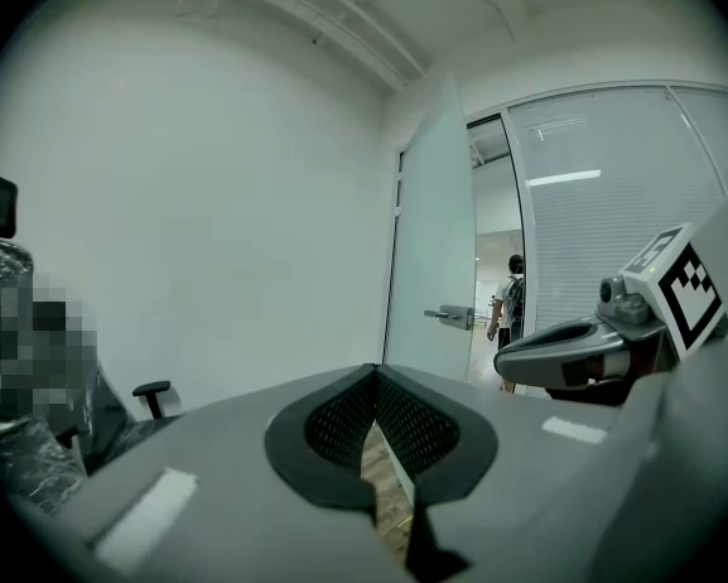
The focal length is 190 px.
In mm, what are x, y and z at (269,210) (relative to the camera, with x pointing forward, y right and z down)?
(960, -539, -453)

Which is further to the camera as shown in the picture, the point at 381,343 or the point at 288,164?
the point at 381,343

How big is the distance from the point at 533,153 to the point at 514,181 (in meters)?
0.195

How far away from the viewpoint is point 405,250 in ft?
4.164

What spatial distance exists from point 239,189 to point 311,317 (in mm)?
840

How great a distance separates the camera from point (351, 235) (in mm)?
1310

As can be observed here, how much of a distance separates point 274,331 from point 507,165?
5.290 feet

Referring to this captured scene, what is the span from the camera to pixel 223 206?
80.7cm

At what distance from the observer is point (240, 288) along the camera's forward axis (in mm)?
899

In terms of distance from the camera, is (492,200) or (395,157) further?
(395,157)

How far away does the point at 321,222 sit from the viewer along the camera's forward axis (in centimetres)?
116.5

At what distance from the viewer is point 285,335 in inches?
41.76

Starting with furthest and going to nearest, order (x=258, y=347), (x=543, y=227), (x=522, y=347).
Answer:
(x=258, y=347), (x=543, y=227), (x=522, y=347)

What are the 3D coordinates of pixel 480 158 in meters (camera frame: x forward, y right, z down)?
(0.886, 0.707, -0.809)

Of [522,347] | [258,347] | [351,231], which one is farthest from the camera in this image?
[351,231]

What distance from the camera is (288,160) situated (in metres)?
0.992

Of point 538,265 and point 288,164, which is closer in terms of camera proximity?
point 538,265

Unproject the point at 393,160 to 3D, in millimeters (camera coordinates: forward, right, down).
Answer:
(1365, 235, -1087)

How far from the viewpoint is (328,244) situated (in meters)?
1.207

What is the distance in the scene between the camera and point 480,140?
877 millimetres

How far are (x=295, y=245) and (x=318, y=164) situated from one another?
59.7 centimetres

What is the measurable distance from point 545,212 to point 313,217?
4.207 ft

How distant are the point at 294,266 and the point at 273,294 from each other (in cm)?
20.2
